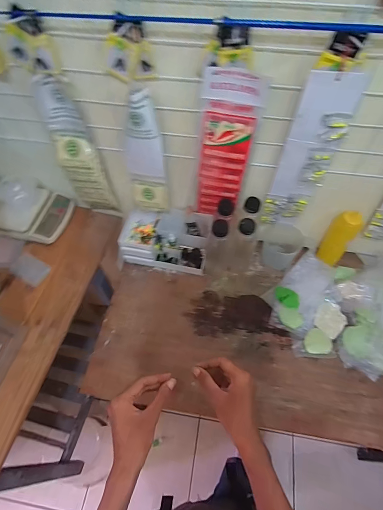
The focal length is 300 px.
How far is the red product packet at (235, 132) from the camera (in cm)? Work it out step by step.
Edge pixels: (222, 67), (214, 215)
True size ≈ 32.5 cm
Apparent size = √((222 - 214)² + (215 - 67)²) = 148 px
Distance from the camera = focal length · true size / apparent size = 300 · 32.5 / 148 = 65.9 cm
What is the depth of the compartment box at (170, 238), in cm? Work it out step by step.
Edge pixels: (118, 242), (207, 242)
True size ≈ 25.1 cm
Apparent size = 207 - 118 = 89 px
Distance from the camera = focal length · true size / apparent size = 300 · 25.1 / 89 = 84.6 cm
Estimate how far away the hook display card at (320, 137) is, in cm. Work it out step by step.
Edge pixels: (340, 71), (280, 222)
True size ≈ 34.7 cm
Apparent size = √((340 - 280)² + (222 - 71)²) = 162 px
Distance from the camera = focal length · true size / apparent size = 300 · 34.7 / 162 = 64.3 cm
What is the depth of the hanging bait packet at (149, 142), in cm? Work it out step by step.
Edge pixels: (137, 89), (151, 210)
True size ≈ 28.2 cm
Apparent size = √((151 - 137)² + (210 - 89)²) = 122 px
Distance from the camera = focal length · true size / apparent size = 300 · 28.2 / 122 = 69.3 cm
